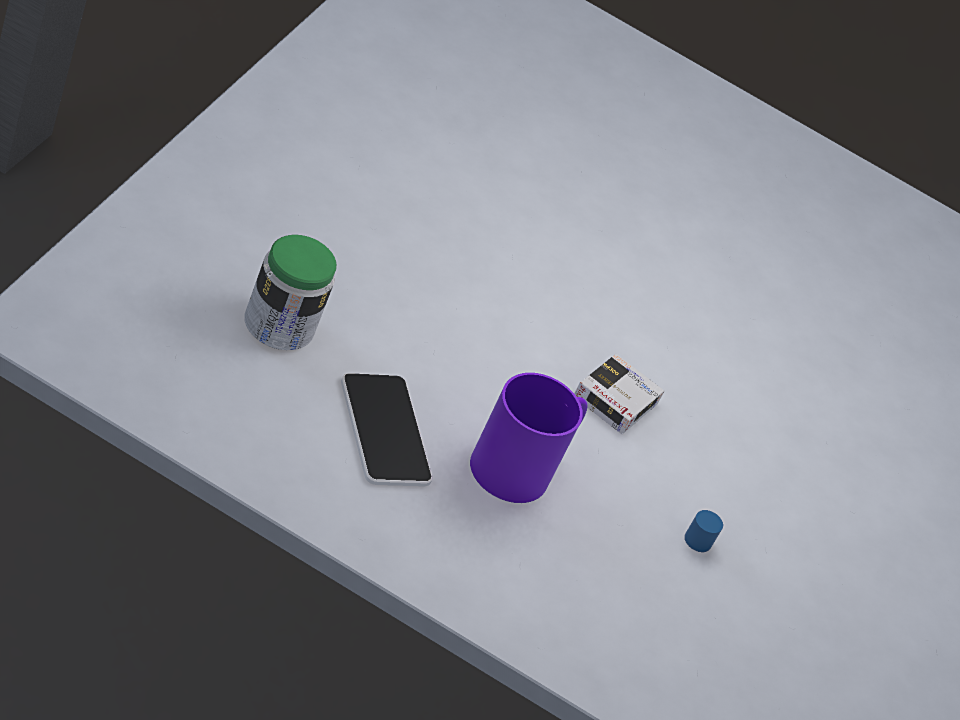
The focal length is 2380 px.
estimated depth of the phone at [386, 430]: 2.56 metres.
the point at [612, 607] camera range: 2.50 metres.
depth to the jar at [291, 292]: 2.54 metres.
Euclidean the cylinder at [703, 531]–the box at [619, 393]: 0.21 metres.
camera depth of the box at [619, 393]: 2.70 metres.
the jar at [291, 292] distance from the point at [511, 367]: 0.30 metres.
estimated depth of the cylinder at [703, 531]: 2.58 metres.
